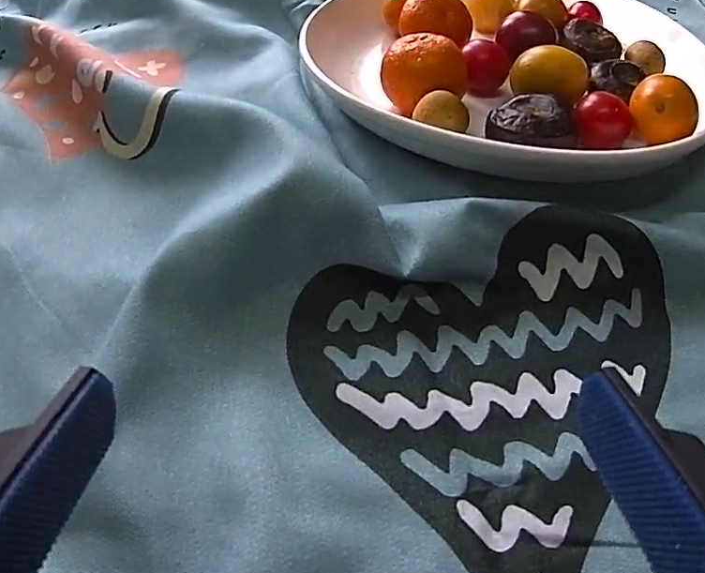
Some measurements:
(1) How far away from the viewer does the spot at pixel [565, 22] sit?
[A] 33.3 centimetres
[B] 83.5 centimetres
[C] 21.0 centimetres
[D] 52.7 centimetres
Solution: [A] 33.3 centimetres
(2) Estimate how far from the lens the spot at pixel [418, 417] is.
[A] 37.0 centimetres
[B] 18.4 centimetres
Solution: [B] 18.4 centimetres
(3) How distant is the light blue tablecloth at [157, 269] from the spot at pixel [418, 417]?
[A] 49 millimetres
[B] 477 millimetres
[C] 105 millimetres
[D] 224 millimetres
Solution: [C] 105 millimetres
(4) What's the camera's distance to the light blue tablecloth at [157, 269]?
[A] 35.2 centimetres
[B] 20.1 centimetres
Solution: [B] 20.1 centimetres
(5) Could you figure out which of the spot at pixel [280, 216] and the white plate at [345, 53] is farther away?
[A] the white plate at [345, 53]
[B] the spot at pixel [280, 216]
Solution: [A] the white plate at [345, 53]
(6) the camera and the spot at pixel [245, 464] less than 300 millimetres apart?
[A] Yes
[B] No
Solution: [A] Yes
